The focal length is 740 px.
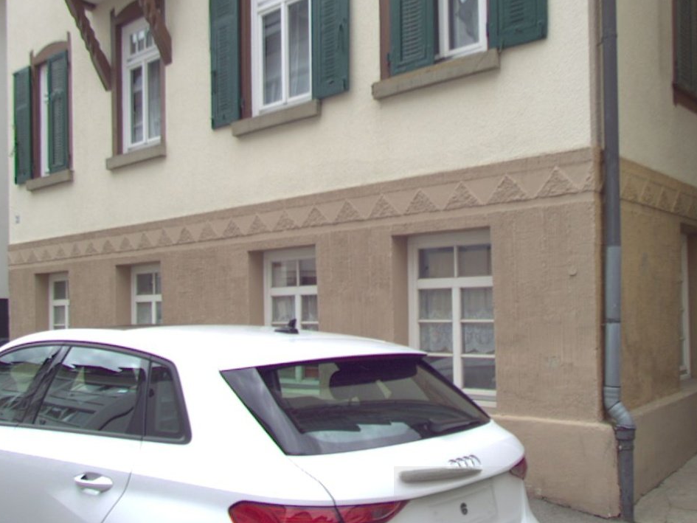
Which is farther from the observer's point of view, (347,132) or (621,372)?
(347,132)

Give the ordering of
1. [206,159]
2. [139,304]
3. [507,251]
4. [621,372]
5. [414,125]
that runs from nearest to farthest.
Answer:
[621,372], [507,251], [414,125], [206,159], [139,304]

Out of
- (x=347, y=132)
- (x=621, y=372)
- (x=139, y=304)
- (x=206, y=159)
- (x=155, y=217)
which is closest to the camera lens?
(x=621, y=372)

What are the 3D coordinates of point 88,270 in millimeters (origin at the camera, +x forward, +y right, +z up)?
(9508, -3403, -117)

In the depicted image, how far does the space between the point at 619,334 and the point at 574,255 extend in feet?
2.05

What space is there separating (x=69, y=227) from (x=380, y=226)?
5.34 meters

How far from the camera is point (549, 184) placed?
5406 millimetres

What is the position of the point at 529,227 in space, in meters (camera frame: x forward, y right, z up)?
(5.53, 1.34, 0.24)

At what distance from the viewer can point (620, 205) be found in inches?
205

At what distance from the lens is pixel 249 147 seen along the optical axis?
756 cm

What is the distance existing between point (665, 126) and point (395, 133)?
91.8 inches

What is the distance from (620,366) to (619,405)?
258 mm

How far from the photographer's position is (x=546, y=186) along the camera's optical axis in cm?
544

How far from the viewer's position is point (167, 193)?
8.46m

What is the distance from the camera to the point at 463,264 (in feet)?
20.6

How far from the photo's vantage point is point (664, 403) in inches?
234

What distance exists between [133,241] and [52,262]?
192 centimetres

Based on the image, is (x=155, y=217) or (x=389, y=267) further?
(x=155, y=217)

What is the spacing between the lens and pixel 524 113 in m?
5.62

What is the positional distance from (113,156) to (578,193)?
19.6ft

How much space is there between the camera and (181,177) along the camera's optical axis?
828 cm

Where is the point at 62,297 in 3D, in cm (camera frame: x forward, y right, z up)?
(1083, -428, -52)

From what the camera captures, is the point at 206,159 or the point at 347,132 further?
the point at 206,159
